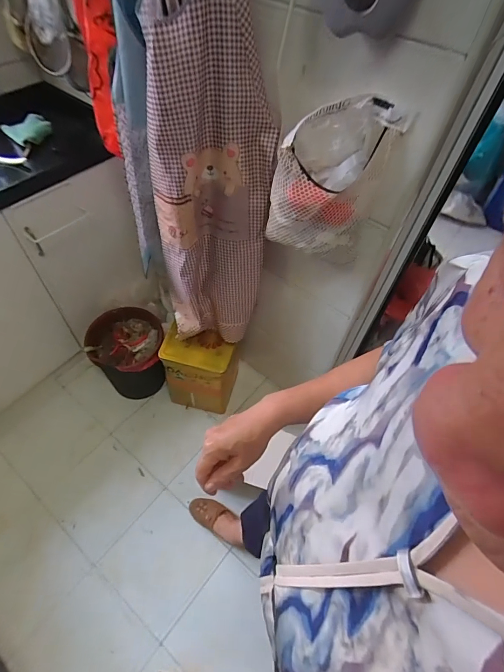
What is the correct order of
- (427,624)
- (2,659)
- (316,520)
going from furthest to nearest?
(2,659)
(316,520)
(427,624)

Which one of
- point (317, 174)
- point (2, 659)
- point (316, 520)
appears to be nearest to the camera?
point (316, 520)

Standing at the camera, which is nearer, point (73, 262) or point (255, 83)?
point (255, 83)

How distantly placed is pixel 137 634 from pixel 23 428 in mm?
779

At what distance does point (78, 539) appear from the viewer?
116.0 centimetres

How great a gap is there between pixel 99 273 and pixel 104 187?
0.930 ft

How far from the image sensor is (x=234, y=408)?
1467 millimetres

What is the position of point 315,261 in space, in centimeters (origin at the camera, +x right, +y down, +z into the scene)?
(14.4, -16.9, 82.0)

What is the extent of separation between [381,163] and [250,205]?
311 millimetres

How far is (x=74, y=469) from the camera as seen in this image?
1283 mm

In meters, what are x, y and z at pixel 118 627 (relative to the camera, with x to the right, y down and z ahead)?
(-0.379, 0.828, 1.026)

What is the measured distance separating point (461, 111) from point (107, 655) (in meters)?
1.529

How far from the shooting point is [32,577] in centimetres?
109.0

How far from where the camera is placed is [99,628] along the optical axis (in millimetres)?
1025

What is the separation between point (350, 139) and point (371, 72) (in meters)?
0.136

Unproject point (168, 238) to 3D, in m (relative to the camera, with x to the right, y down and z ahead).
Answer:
(-0.216, -0.251, 0.933)

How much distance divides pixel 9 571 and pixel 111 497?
0.331 m

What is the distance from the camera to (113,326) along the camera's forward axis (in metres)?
1.313

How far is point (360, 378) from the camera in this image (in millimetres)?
468

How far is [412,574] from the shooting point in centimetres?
22.0

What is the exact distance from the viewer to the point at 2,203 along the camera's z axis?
945mm

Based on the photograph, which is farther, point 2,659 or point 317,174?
point 2,659
